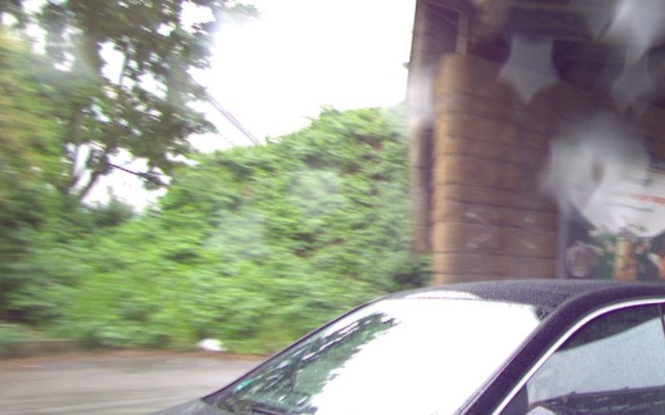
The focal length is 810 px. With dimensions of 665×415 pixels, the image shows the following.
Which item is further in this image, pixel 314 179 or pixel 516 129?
pixel 314 179

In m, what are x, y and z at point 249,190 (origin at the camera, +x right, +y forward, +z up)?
(-1.90, 20.29, 0.36)

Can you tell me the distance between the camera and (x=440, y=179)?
13071 mm

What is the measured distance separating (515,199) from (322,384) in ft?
33.7

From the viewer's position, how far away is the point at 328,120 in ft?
74.9

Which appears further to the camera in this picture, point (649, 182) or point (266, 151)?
point (266, 151)

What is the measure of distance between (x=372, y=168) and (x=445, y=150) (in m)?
7.45

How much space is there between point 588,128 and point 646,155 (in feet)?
3.83

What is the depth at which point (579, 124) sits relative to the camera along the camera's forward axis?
1434 cm

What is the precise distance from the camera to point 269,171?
2074cm

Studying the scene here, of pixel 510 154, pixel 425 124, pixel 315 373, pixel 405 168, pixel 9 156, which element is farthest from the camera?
pixel 405 168

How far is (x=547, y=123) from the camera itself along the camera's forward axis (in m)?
13.9

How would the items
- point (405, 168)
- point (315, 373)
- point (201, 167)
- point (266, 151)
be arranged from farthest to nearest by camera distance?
point (266, 151) → point (201, 167) → point (405, 168) → point (315, 373)

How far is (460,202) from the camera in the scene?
12.8 m

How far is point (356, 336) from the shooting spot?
12.2 feet

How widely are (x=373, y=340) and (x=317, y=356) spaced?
10.8 inches

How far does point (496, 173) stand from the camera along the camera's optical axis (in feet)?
43.3

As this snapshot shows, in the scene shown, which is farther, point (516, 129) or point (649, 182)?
point (649, 182)

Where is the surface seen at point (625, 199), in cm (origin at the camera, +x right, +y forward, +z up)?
(553, 1483, 20)

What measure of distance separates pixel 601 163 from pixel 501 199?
2567mm

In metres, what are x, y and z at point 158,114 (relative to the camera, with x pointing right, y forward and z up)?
(-5.16, 26.51, 2.68)

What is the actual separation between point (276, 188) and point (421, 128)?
18.9 feet

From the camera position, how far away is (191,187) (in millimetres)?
19811
